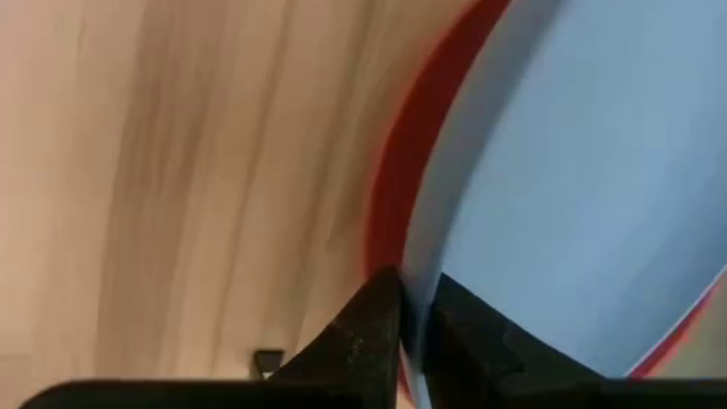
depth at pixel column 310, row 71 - 0.189 m
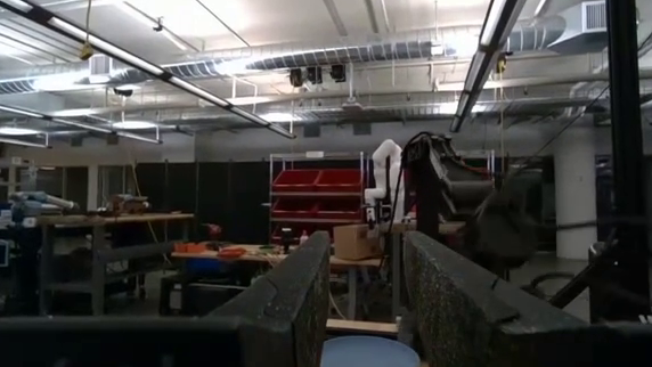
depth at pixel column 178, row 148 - 5.312 m
